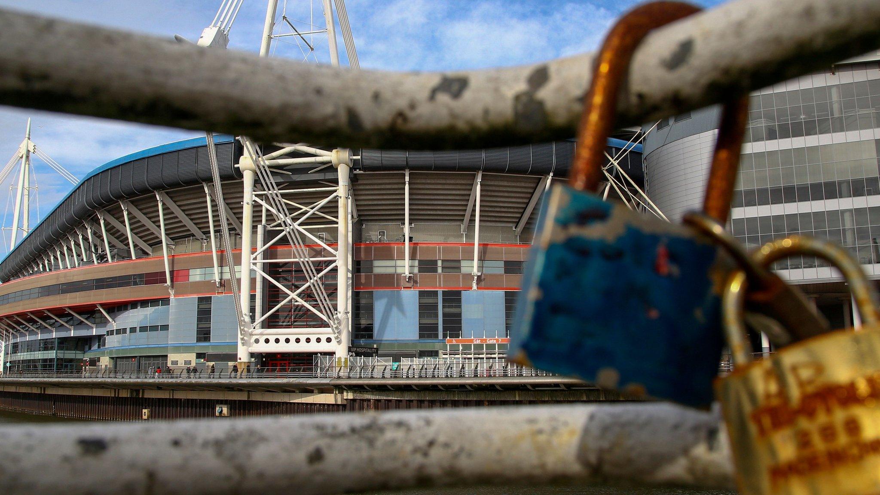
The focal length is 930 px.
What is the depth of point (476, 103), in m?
0.20
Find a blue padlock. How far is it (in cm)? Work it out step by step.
Position in the image: (620, 299)
Edges: (534, 243), (717, 363)
Apparent span = √((717 − 534)² + (363 − 243)²) = 219 px
Actual span ≈ 4.7 cm
Depth = focal length × actual span / apparent span = 930 × 4.7 / 219 = 20.0 cm
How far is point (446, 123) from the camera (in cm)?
20.4
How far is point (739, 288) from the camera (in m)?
0.20
